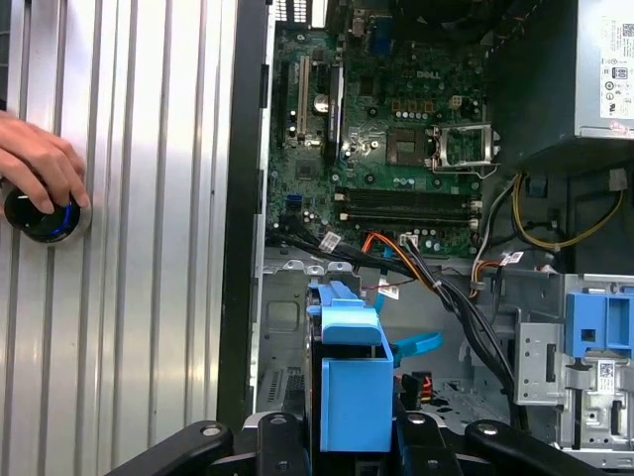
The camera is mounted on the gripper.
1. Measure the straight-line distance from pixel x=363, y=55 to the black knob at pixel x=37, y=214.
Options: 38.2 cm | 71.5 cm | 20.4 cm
38.2 cm
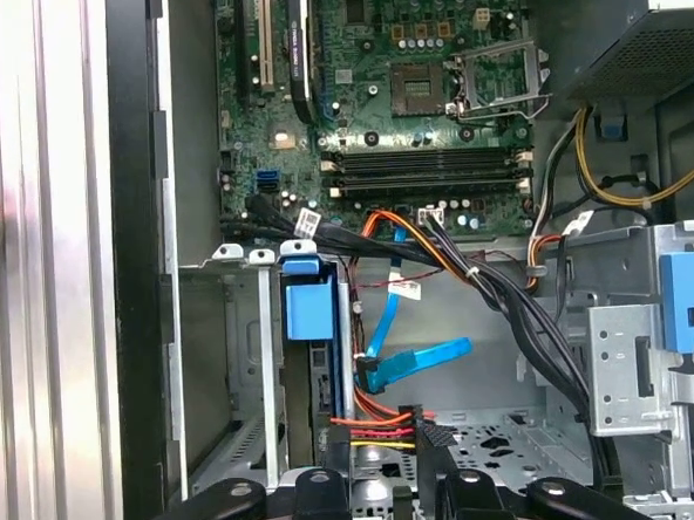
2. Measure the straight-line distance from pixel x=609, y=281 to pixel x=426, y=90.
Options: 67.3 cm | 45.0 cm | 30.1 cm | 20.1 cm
20.1 cm
